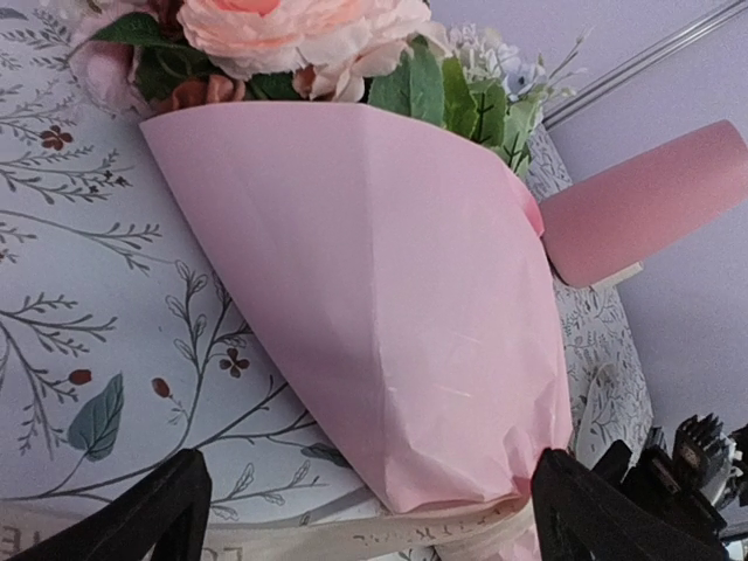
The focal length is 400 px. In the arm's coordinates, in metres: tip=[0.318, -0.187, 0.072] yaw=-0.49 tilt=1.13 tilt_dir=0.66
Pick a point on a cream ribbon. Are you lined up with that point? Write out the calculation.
Cream ribbon: pixel (471, 532)
Where the gripper would land, going straight down: (255, 474)
Gap right in the image ≈ 0.084 m
Gap up in the image ≈ -0.026 m
Image right, in the arm's axes = (cos(yaw), sin(yaw)) = (cos(-0.49), sin(-0.49)) = (0.882, -0.471)
Image up, in the arm's axes = (-sin(yaw), cos(yaw)) = (0.471, 0.882)
Move = gap right × image right + gap up × image up = 0.084 × (0.882, -0.471) + (-0.026) × (0.471, 0.882) = (0.062, -0.062) m
Target = tip + move = (0.318, -0.187) + (0.062, -0.062) = (0.380, -0.249) m
Distance to move = √(0.062² + (-0.062)²) = 0.088 m
Lined up (within 0.02 m)? 0.088 ≥ 0.02, so no
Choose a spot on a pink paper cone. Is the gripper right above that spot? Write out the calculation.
Pink paper cone: pixel (637, 207)
Where the gripper would land, going straight down: (255, 474)
Gap right in the image ≈ 0.321 m
Gap up in the image ≈ 0.240 m
Image right, in the arm's axes = (cos(yaw), sin(yaw)) = (cos(-0.49), sin(-0.49)) = (0.882, -0.471)
Image up, in the arm's axes = (-sin(yaw), cos(yaw)) = (0.471, 0.882)
Move = gap right × image right + gap up × image up = 0.321 × (0.882, -0.471) + 0.240 × (0.471, 0.882) = (0.396, 0.060) m
Target = tip + move = (0.318, -0.187) + (0.396, 0.060) = (0.714, -0.127) m
Distance to move = √(0.396² + 0.060²) = 0.401 m
Lined up (within 0.02 m)? 0.401 ≥ 0.02, so no
